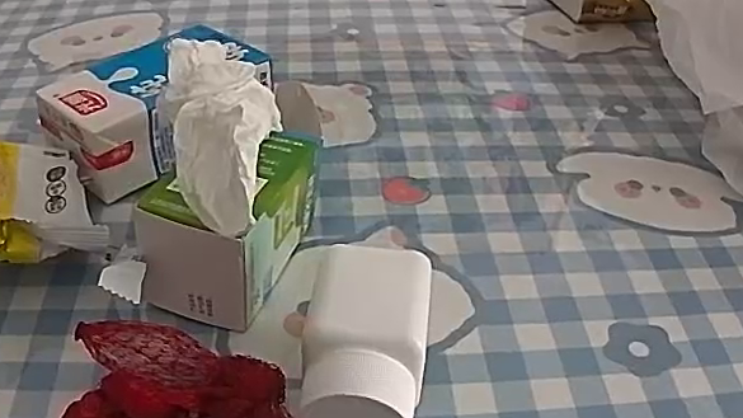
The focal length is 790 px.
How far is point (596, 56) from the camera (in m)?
0.496
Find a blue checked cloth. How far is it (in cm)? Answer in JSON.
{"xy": [620, 314], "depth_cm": 30.7}
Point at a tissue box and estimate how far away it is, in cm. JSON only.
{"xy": [197, 273], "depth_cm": 29.1}
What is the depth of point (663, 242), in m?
0.343
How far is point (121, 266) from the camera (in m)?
0.285
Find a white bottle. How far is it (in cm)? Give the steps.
Position in the image: (366, 314)
Endpoints: (302, 347), (424, 359)
Apparent size = √((424 − 302)² + (359 − 347)²) = 123 px
Physical size ≈ 3.9 cm
Depth = focal length × physical size ÷ apparent size = 790 × 3.9 ÷ 123 = 25.0 cm
